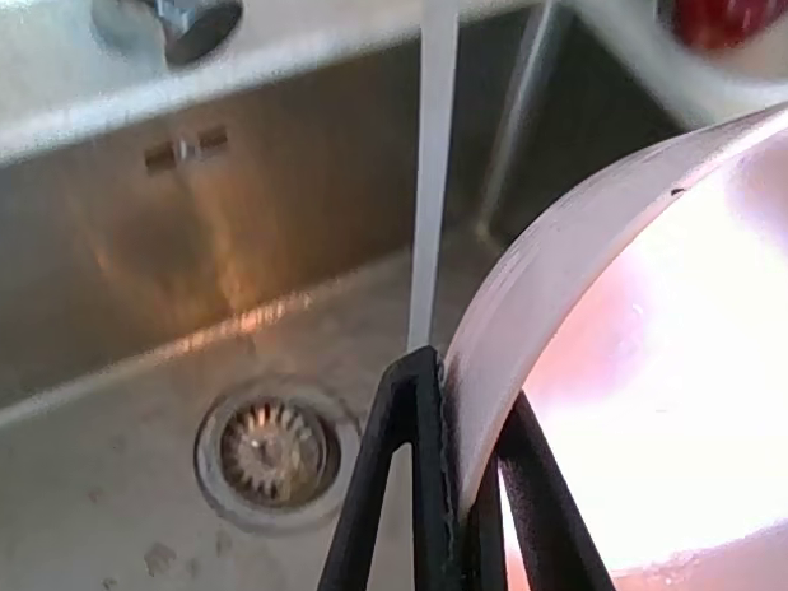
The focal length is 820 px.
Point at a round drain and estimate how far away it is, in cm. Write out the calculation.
Pixel: (275, 447)
Opposite edges: (251, 530), (295, 378)
Size in pixels = √((295 - 251)² + (530 - 378)²) = 158 px
Real size ≈ 11.4 cm
Distance = focal length × real size / size in pixels = 820 × 11.4 / 158 = 59.2 cm
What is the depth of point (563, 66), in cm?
52.3
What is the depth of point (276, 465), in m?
0.564
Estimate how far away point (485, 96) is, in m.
0.549
